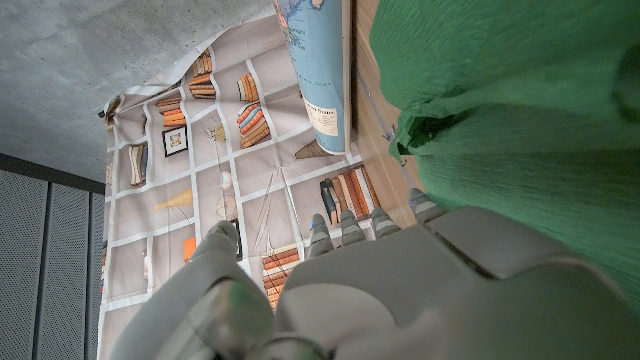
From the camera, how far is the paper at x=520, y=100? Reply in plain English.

The paper at x=520, y=100 is at a depth of 0.064 metres.

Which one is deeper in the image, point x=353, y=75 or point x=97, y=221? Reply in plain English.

Of point x=97, y=221 and point x=353, y=75, the one farther from the camera is point x=97, y=221.

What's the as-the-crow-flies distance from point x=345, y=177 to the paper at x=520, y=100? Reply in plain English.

Between point x=345, y=177 and the paper at x=520, y=100, the distance is 0.575 metres.

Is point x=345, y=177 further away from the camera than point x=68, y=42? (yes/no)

No.

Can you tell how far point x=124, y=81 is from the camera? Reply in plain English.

The camera sees point x=124, y=81 at a depth of 0.969 metres.

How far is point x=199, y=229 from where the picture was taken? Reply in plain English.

Looking through the camera, point x=199, y=229 is about 0.673 metres away.

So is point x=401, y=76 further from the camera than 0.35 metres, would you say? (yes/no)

No.

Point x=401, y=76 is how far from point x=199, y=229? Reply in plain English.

The straight-line distance between point x=199, y=229 and point x=401, y=76 is 0.667 metres.

